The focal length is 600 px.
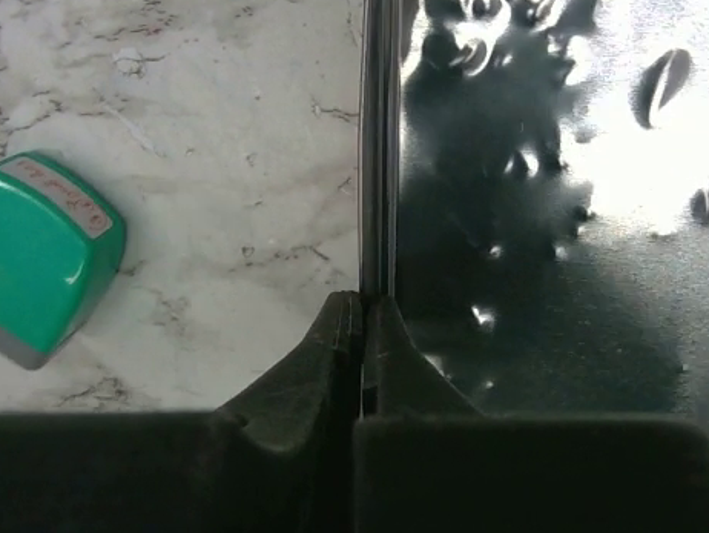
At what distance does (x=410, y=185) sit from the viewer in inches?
5.67

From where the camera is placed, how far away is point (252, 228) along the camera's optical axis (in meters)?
0.164

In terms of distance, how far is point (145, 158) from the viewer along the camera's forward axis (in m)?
0.161

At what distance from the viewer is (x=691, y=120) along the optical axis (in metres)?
0.122

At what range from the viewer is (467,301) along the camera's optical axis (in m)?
0.154

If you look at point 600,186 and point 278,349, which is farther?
point 278,349

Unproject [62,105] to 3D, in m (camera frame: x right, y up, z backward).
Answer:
(-0.076, 0.042, -0.159)

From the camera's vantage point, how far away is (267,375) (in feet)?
0.316

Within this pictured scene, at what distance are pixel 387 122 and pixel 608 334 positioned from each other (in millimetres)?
76

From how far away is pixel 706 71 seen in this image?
0.117 metres

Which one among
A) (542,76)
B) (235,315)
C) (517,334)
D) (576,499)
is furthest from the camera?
(235,315)

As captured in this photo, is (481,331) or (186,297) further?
(186,297)

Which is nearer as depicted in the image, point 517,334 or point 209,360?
point 517,334

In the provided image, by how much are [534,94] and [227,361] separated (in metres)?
0.120

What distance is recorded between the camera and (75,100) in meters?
0.158

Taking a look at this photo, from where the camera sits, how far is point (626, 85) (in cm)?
12.2

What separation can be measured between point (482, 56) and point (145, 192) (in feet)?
0.318

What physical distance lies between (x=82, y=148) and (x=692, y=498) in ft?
0.550

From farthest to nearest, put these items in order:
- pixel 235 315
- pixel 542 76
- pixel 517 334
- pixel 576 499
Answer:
pixel 235 315, pixel 517 334, pixel 542 76, pixel 576 499

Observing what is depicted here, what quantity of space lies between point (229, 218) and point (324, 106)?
42 millimetres

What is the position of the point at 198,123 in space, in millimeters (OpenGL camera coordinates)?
(-39, 36, -153)

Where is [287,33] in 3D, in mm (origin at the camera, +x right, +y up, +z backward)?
(-15, 54, -137)

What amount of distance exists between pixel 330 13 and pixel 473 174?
4.9cm
